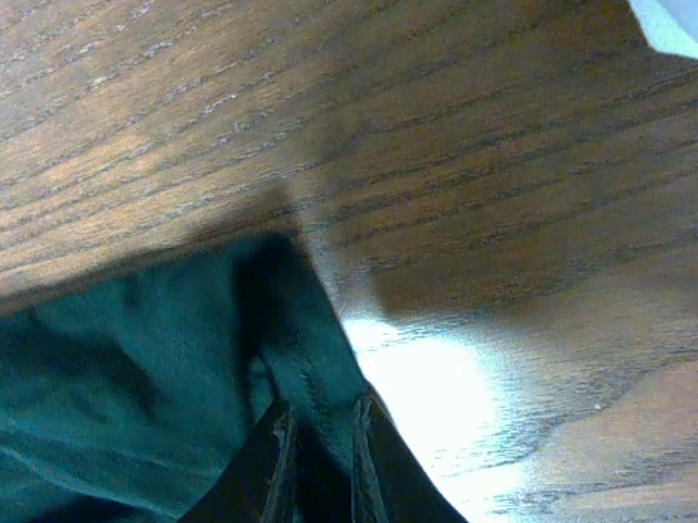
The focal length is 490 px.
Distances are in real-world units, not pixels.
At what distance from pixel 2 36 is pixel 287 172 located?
83mm

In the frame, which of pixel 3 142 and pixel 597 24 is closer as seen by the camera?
pixel 597 24

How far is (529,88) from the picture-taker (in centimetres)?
10.0

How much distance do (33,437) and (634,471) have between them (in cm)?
16.6

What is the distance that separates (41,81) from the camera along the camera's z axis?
11.9 centimetres

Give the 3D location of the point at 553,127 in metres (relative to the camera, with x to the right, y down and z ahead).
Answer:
(0.042, -0.027, 0.101)

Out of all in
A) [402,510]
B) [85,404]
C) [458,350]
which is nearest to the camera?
[402,510]

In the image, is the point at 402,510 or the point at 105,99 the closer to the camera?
the point at 402,510

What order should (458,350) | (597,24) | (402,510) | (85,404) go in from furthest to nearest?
(85,404) → (458,350) → (597,24) → (402,510)

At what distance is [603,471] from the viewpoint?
11.6cm

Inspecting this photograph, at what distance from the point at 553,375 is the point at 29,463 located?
158mm

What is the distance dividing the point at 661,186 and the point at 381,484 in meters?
0.082

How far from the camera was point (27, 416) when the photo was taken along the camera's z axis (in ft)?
0.463

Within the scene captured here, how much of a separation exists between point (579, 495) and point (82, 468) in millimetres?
140

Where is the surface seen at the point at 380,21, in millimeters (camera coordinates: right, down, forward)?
(6, -50, 102)

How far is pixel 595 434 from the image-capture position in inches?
4.50

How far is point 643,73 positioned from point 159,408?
0.141m

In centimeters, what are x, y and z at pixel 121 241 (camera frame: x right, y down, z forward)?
(-6.1, -0.5, 12.6)

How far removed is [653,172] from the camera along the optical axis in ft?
0.326

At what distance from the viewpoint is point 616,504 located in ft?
0.386

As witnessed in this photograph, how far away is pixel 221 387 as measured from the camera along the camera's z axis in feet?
0.425

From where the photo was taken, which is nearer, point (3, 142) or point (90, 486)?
point (3, 142)

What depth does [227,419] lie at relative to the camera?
132mm
